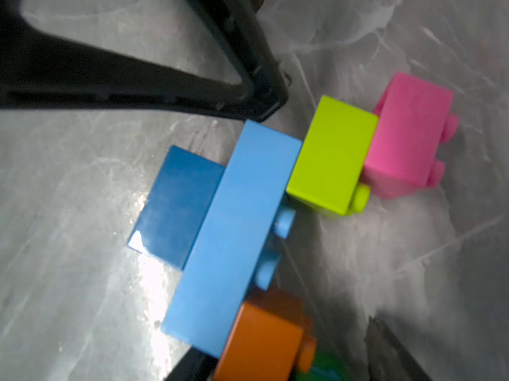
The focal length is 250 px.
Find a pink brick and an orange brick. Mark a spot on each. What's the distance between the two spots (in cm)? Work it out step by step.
Pink brick: at (402, 169), depth ≈ 6.9 cm
Orange brick: at (268, 345), depth ≈ 6.3 cm
Difference in the image plane ≈ 5.7 cm
Depth difference = 6.9 − 6.3 = 0.6 cm
Straight-line distance = √(difference in the image plane² + depth difference²) = √(5.7² + 0.6²) = 5.7 cm
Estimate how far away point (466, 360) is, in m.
0.094
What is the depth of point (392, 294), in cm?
9.8
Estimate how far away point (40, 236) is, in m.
0.102
